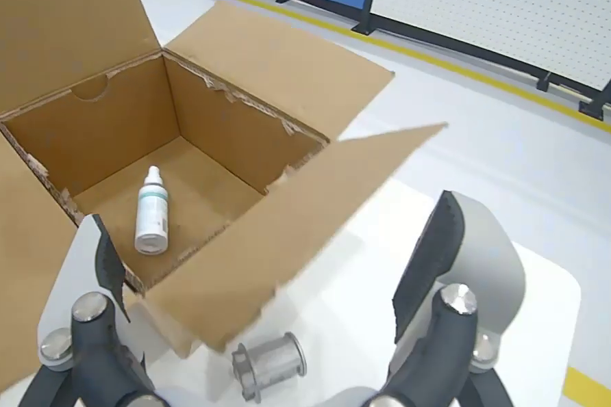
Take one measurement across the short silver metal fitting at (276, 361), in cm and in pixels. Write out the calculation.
True size: about 6.8 cm
Opposite edges: (236, 379), (302, 351)
Size in pixels = sqrt((302 - 236)^2 + (379 - 351)^2) = 72 px
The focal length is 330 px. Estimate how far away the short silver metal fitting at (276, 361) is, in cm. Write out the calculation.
Depth = focal length * true size / size in pixels = 330 * 6.8 / 72 = 31.2 cm
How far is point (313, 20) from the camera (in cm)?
233.9
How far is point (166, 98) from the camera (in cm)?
51.6
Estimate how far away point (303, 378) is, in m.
0.350
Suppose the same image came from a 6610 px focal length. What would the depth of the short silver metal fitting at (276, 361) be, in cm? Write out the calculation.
Depth = focal length * true size / size in pixels = 6610 * 6.8 / 72 = 624.3 cm
